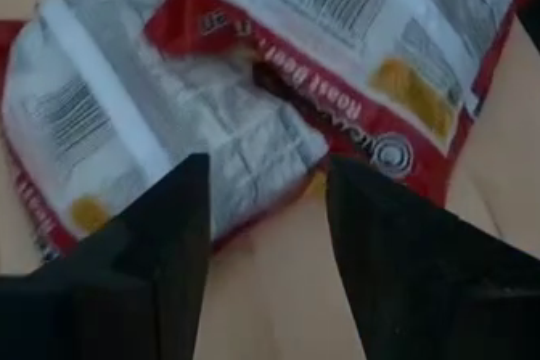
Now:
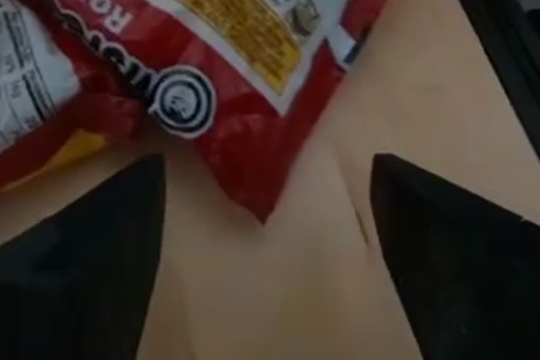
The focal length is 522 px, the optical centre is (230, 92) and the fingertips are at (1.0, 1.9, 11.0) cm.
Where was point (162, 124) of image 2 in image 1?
[379, 169]
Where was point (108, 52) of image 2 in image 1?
[348, 130]
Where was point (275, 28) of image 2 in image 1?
[440, 103]
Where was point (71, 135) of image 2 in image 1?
[314, 177]
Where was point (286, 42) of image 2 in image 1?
[446, 111]
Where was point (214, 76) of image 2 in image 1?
[410, 138]
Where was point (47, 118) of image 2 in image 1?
[309, 170]
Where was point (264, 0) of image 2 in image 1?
[433, 88]
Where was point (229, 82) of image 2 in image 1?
[418, 141]
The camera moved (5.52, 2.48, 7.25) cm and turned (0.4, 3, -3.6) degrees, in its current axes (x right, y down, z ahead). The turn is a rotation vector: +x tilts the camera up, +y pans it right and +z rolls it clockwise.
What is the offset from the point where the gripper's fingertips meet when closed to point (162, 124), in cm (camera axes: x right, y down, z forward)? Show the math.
Match in image 1: (379, 169)
Lens distortion: small
Without the rotation = (379, 169) rotated by (-0.4, -3, 3.6) degrees = (345, 180)
Disparity in x = 345 − 162 = 183 px
Pixels from centre = 345 − 230 = 115 px
Depth = (focal length × move right − pixels from centre × move ahead) ÷ disparity = (522 × 5.52 − 115 × 7.25) ÷ 183 = (2881.44 − 833.75) ÷ 183 = 2047.69 ÷ 183 = 11.2 cm
Right of the camera = (x − centre x) × depth ÷ focal length = (162 − 230) × 11.2 ÷ 522 = -1.5 cm
Down from the camera = (y − centre y) × depth ÷ focal length = (124 − 92) × 11.2 ÷ 522 = 0.7 cm
Offset = (right, down, depth) − fingertips = (-1.5, 0.7, 11.2) − (1.0, 1.9, 11.0) = (-2.5, -1.2, 0.2) cm
Is that point where the fingertips would close? maybe
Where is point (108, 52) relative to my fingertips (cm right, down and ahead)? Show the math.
Match in image 1: (348, 130)
Lens distortion: small
Without the rotation = (348, 130) rotated by (-0.4, -3, 3.6) degrees = (317, 140)
Disparity in x = 317 − 108 = 209 px
Pixels from centre = 317 − 230 = 87 px
Depth = (focal length × move right − pixels from centre × move ahead) ÷ disparity = (522 × 5.52 − 87 × 7.25) ÷ 209 = (2881.44 − 630.75) ÷ 209 = 2250.69 ÷ 209 = 10.8 cm
Right of the camera = (x − centre x) × depth ÷ focal length = (108 − 230) × 10.8 ÷ 522 = -2.5 cm
Down from the camera = (y − centre y) × depth ÷ focal length = (52 − 92) × 10.8 ÷ 522 = -0.8 cm
Offset = (right, down, depth) − fingertips = (-2.5, -0.8, 10.8) − (1.0, 1.9, 11.0) = (-3.5, -2.7, -0.2) cm
Is that point where the fingertips would close? no
